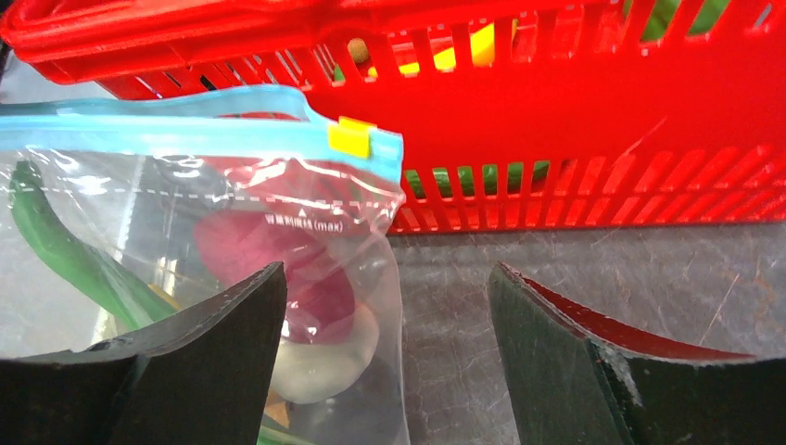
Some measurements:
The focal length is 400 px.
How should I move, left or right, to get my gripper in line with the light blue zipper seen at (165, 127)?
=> left
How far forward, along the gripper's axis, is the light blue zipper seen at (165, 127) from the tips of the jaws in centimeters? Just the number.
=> 3.5
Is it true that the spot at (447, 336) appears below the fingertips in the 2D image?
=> yes
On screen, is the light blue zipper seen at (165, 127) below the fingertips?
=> no
